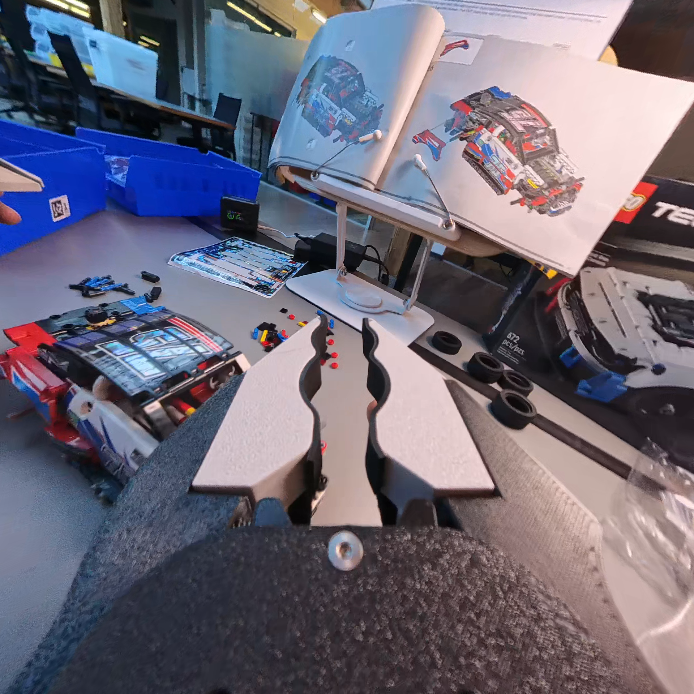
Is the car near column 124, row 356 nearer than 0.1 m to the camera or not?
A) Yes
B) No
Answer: B
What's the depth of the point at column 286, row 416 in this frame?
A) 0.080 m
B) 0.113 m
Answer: A
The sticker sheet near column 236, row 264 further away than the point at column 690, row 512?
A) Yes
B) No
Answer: A
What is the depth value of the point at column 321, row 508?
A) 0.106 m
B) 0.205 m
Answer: B
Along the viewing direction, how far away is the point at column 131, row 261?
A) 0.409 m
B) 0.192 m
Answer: A
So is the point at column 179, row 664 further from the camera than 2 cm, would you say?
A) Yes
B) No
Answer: A
